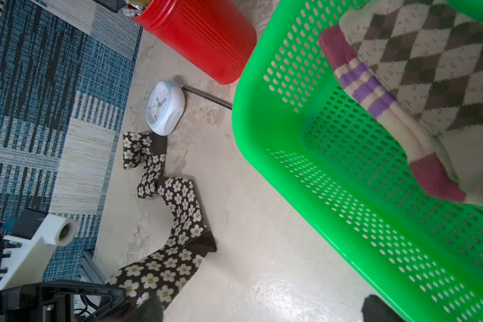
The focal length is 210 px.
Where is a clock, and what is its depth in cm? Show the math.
Location: (165, 106)
Opposite edges: (152, 130), (177, 84)
Apparent size = sqrt((177 - 152)^2 + (130 - 84)^2) = 52 px
Actual size: about 10.3 cm
Distance = focal length * actual size / apparent size = 210 * 10.3 / 52 = 41.6 cm
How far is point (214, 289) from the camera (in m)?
0.349
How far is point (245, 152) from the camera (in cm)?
21.6
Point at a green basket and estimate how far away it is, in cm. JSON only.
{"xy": [470, 269], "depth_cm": 18.4}
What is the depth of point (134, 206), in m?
0.533
